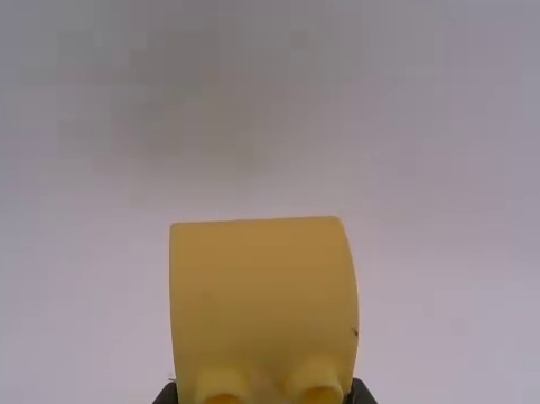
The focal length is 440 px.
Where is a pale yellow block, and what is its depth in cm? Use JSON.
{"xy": [262, 290], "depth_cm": 8.0}
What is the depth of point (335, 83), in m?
0.13
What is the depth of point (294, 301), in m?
0.08
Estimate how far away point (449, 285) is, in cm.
18.1
